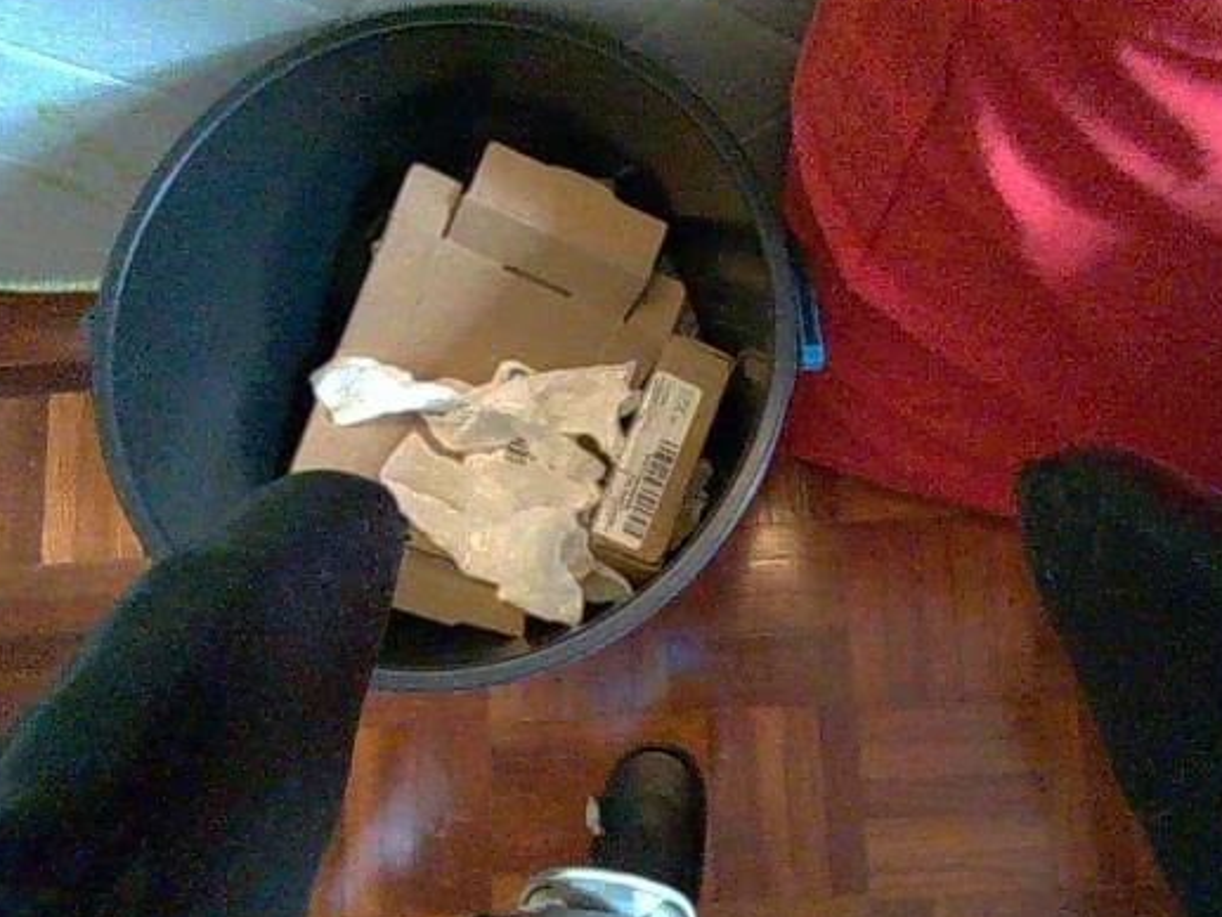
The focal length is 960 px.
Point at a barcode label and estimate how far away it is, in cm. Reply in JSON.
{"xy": [655, 457], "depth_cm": 54.0}
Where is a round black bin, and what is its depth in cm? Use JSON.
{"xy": [225, 194], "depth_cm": 45.5}
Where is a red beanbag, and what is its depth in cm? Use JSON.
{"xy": [1142, 152], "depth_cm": 27.3}
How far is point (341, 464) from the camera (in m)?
0.512
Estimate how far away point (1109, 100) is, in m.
0.262
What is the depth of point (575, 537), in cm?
53.0
